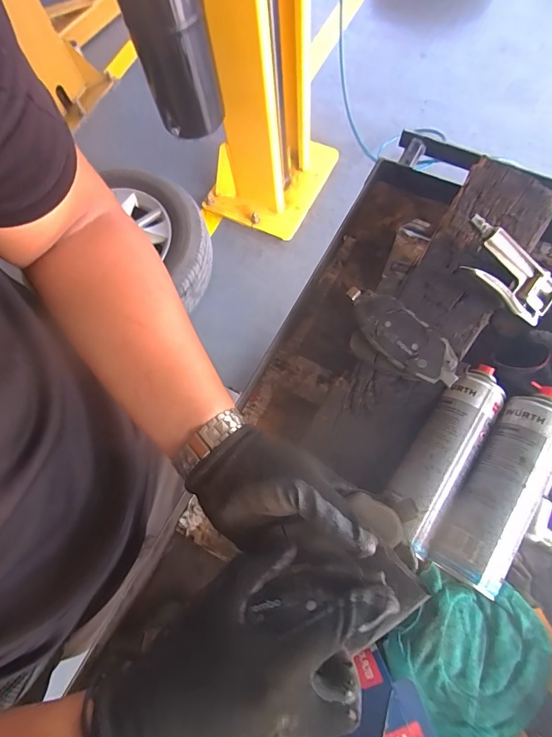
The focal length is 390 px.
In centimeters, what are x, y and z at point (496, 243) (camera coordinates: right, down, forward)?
(23.7, -13.4, 41.7)

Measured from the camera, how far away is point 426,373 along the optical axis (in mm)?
401

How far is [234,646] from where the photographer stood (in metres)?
0.228

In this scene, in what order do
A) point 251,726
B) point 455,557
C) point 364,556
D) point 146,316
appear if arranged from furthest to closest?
point 455,557
point 146,316
point 364,556
point 251,726

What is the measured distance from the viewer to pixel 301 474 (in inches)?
10.60

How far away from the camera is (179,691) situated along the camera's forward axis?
0.699 feet

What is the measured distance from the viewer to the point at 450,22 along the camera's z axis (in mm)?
1730

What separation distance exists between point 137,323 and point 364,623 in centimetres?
25.6

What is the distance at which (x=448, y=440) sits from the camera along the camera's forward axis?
1.300 ft

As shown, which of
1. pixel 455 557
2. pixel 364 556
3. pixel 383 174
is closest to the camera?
pixel 364 556

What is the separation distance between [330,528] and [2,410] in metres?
0.217

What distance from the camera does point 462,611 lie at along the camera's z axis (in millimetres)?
388

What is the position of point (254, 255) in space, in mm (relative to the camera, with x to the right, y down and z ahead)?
(-85, -443, 1526)

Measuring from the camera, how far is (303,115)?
1.404m

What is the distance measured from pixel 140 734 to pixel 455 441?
1.107ft

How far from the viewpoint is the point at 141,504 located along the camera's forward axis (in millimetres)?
446

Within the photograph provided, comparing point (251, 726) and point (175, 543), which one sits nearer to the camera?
point (251, 726)

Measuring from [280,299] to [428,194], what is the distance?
0.931 meters

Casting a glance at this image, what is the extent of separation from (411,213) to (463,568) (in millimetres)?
437

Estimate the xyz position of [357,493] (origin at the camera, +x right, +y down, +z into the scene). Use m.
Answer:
(0.062, 0.095, 0.295)

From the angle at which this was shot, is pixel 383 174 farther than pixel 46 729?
Yes

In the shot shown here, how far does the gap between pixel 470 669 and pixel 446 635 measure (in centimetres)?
3.9

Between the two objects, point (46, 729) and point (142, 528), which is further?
point (142, 528)
